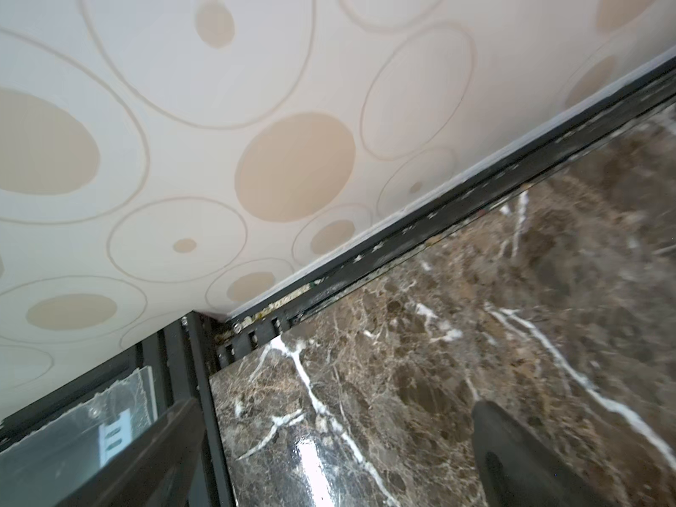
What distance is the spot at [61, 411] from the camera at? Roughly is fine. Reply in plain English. Close to 31 centimetres.
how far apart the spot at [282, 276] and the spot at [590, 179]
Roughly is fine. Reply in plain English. That's roughly 33 centimetres.
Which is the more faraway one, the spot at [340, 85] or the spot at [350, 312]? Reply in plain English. The spot at [350, 312] is more distant.
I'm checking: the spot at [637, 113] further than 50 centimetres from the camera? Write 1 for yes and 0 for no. 0
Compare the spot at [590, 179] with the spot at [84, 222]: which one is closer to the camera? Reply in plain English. the spot at [84, 222]
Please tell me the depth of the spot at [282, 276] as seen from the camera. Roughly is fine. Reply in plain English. 34 centimetres or so.
